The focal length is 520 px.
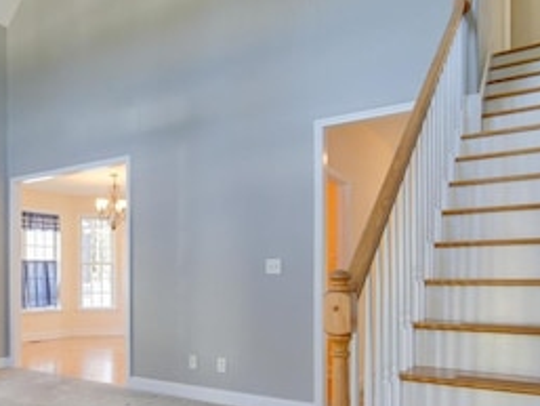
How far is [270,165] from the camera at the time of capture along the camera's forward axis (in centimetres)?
450

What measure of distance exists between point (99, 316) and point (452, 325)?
8.14 m

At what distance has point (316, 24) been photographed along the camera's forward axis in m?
4.53

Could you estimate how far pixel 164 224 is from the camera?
485 centimetres

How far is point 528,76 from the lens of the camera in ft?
14.7

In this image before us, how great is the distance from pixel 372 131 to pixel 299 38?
205 cm

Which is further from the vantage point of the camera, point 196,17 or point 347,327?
point 196,17

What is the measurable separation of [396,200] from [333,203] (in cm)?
370

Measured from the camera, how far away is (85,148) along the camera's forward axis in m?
5.41

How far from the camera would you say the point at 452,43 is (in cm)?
355

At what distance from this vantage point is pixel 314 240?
13.9 ft

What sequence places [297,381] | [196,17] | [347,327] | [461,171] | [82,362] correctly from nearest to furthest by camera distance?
[347,327], [461,171], [297,381], [196,17], [82,362]

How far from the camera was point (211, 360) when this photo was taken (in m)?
4.48

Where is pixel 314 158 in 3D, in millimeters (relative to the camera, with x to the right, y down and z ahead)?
(269, -300, 4366)

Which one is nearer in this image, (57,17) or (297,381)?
(297,381)

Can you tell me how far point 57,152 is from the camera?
220 inches

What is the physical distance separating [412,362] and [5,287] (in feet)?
16.5

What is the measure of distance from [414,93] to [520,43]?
4339mm

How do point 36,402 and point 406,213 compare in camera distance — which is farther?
point 36,402

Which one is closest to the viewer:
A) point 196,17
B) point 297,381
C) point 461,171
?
point 461,171

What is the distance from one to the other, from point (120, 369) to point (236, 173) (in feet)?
9.40

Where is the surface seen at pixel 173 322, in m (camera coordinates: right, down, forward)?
(-0.90, 1.12, 4.68)

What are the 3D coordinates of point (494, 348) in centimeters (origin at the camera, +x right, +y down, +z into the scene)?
(81, 58, 225)
